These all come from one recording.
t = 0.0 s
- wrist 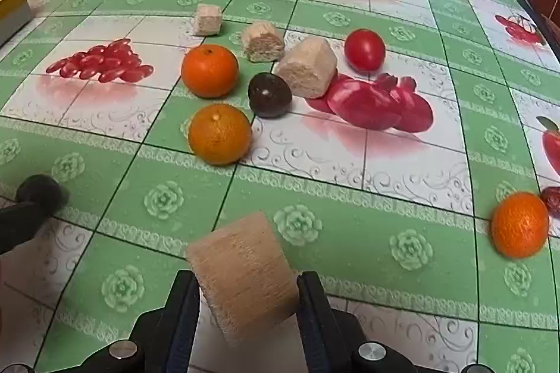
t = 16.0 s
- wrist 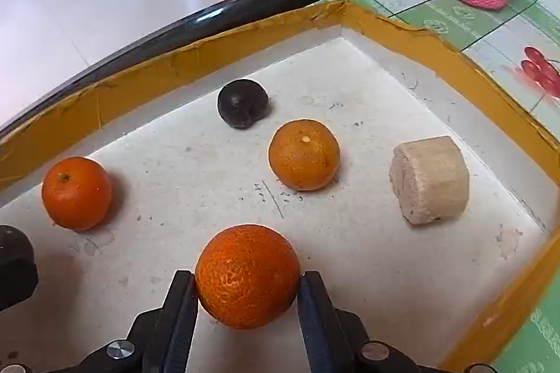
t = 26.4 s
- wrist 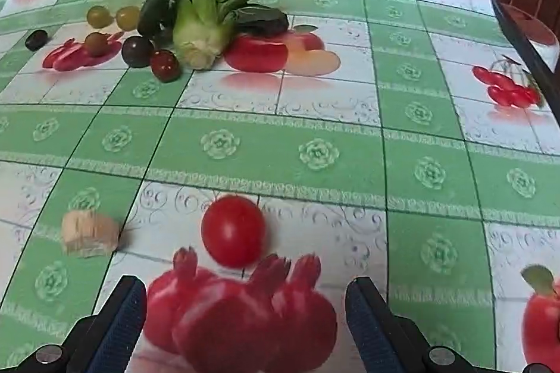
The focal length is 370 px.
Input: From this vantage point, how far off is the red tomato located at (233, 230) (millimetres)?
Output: 151 mm
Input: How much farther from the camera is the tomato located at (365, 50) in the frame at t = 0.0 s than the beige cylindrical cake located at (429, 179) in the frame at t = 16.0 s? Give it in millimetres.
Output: 88 mm
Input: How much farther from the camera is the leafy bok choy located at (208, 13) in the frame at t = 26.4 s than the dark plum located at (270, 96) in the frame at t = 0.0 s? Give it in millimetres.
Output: 48 mm
